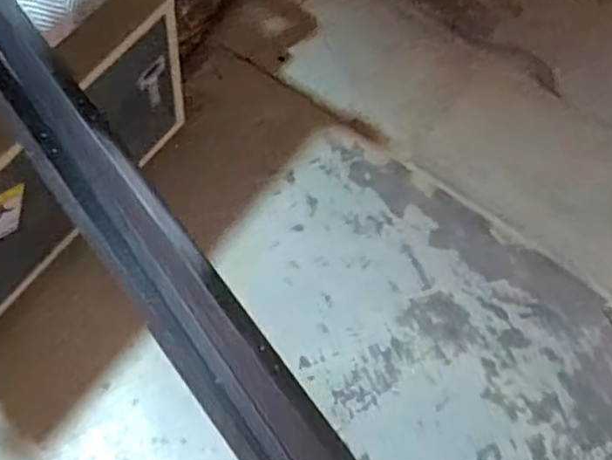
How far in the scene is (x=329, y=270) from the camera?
64.81 inches

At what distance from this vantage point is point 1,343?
1409mm

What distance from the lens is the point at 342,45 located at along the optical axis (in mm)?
1939

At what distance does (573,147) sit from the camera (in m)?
1.95

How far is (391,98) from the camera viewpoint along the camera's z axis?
1.94 m

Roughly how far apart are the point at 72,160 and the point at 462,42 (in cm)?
167.2

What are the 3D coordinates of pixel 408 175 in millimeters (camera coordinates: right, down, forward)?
(269, -146, 1847)

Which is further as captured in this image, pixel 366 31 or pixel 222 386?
pixel 366 31

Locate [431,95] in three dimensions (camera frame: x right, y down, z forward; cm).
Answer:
(34.6, -37.6, 194.4)

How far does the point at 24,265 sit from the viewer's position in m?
1.42

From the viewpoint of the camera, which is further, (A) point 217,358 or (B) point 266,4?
(B) point 266,4

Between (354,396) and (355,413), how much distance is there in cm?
3.7

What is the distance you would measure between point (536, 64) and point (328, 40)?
0.60 metres

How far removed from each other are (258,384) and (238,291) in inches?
43.90

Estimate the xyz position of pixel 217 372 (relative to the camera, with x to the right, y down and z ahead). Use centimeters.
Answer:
(-7.0, 11.1, 50.9)

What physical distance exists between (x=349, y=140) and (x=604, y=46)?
0.83m

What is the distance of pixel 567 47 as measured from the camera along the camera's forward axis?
2042 millimetres

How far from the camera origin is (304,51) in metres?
1.91

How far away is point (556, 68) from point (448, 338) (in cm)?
90.3

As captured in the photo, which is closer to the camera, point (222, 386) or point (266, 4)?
point (222, 386)

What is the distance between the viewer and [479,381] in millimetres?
1575
